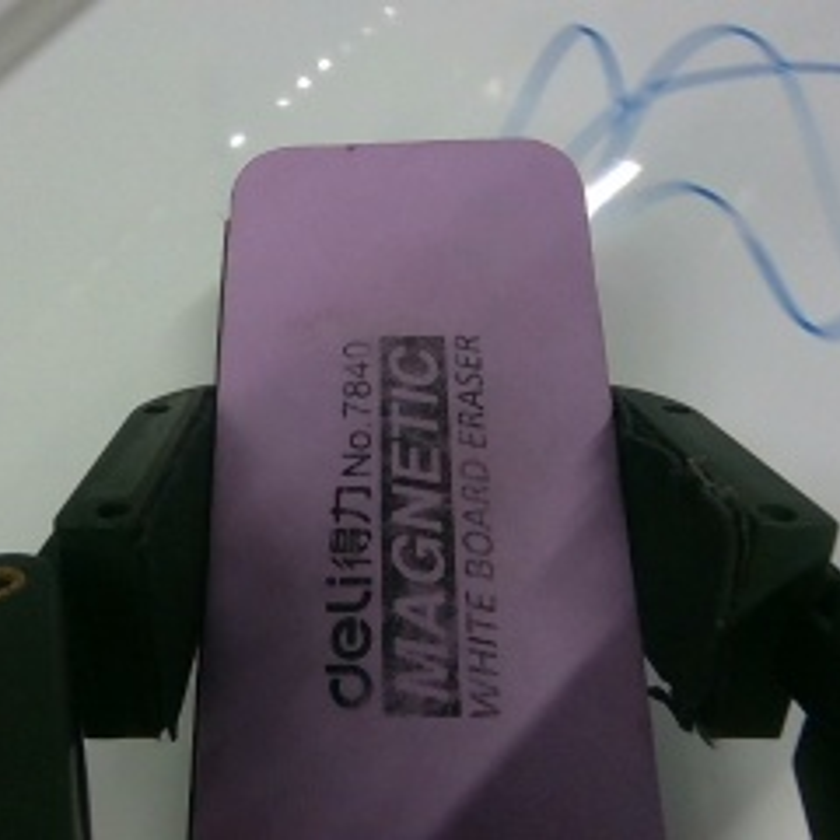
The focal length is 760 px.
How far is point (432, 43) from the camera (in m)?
0.15
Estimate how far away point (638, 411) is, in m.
0.08
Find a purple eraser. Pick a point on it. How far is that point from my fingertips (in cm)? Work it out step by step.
Where the fingertips would meet: pixel (405, 464), depth: about 11.2 cm
Purple eraser: pixel (421, 677), depth: about 7.5 cm
Forward = object depth - fingertip depth = 7.5 - 11.2 = -3.7 cm
Right of the fingertips: about -0.2 cm
Down from the fingertips: about 1.9 cm
Total distance = sqrt(forward^2 + right^2 + down^2) = sqrt((-3.7)^2 + (-0.2)^2 + 1.9^2) = 4.2 cm
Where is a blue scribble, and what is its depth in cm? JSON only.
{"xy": [607, 138], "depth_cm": 13.7}
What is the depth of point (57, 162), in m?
0.16
